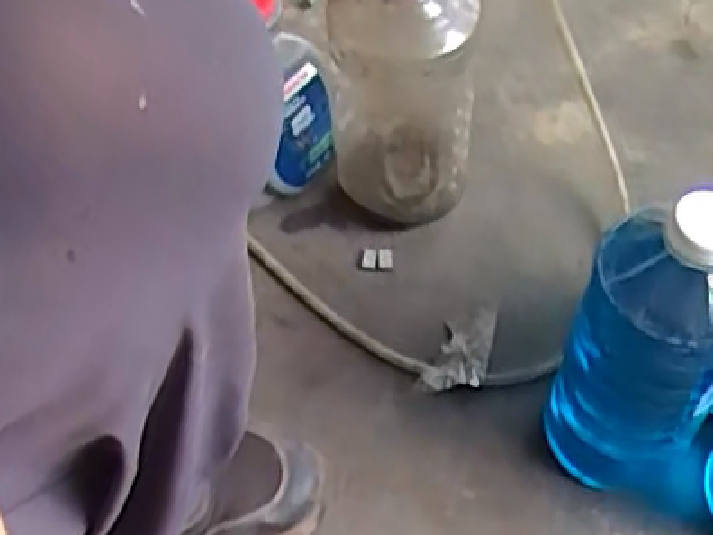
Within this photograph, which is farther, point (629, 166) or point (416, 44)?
point (629, 166)

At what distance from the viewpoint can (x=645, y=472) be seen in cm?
65.2

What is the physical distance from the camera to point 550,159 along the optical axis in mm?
814

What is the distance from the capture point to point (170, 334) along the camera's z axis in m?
0.353

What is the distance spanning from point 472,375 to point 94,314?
1.461 ft

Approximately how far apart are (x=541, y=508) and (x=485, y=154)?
29.0 centimetres

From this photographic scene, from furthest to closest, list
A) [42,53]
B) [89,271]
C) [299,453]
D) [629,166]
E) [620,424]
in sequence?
1. [629,166]
2. [299,453]
3. [620,424]
4. [89,271]
5. [42,53]

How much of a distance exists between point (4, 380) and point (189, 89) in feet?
0.349

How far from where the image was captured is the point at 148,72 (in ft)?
0.886

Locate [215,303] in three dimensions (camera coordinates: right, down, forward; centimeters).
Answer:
(-5.0, 1.3, 36.7)

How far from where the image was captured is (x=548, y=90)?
0.806m

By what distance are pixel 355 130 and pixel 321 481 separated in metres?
0.246

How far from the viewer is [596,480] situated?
2.218 feet

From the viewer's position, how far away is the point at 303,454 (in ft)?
2.213

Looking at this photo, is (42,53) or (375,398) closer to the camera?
(42,53)

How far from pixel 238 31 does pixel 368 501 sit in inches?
18.45

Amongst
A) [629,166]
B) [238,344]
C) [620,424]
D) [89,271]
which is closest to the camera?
[89,271]

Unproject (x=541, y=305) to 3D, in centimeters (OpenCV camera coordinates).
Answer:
(13.2, 2.7, 73.2)

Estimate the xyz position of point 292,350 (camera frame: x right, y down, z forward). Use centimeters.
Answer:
(-4.8, 6.2, 77.7)

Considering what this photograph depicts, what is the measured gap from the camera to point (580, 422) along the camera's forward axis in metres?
0.658

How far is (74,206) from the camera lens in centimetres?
28.1

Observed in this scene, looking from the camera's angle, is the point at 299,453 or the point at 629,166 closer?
the point at 299,453

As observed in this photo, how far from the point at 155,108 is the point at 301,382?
1.607 ft
